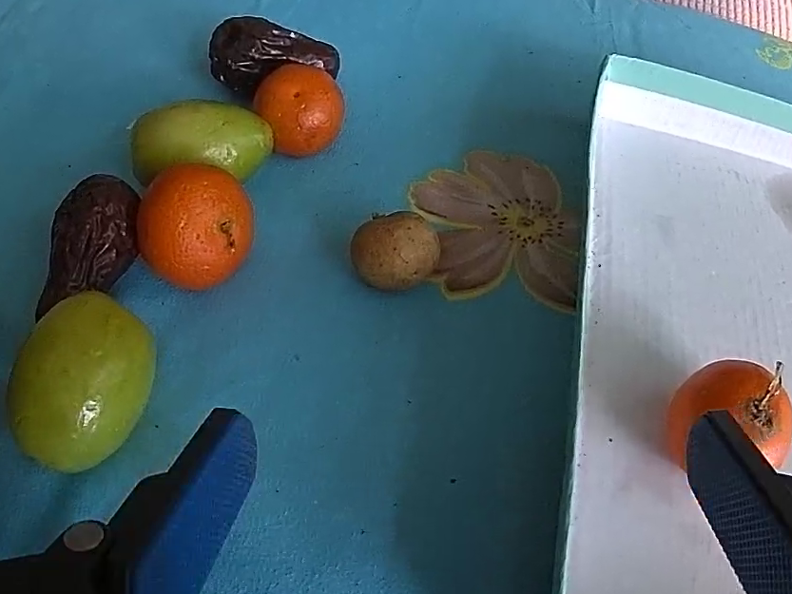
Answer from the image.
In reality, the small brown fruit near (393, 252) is 0.027 m wide.
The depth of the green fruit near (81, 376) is 0.121 m.
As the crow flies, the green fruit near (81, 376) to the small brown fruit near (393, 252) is 0.095 m.
